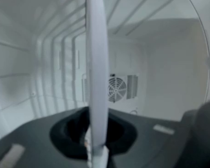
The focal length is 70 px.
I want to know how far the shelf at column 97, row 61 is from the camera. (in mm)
52 millimetres.
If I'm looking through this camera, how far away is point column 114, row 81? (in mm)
225 millimetres.
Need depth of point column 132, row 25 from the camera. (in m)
0.132 metres.
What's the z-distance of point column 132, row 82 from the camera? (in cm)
24.7 centimetres.
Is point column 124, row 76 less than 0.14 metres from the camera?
No.
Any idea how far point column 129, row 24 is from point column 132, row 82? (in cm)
18.1 centimetres.
